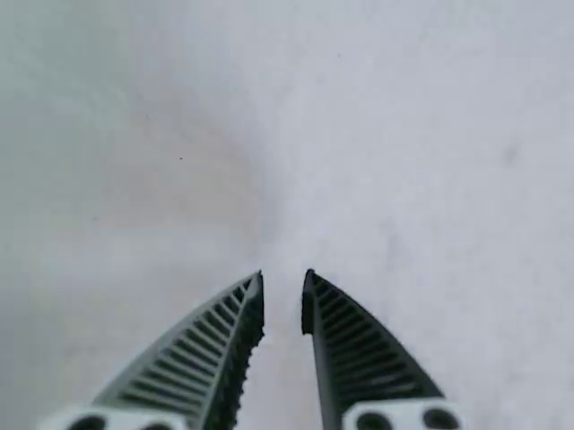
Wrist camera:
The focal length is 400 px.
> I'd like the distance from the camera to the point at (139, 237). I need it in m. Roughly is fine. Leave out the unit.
0.14
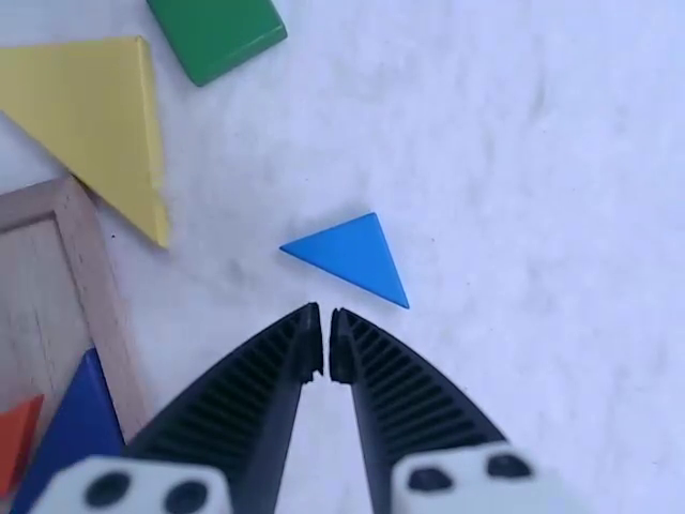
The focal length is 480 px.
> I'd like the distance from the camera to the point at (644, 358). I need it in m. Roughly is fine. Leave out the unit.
0.17
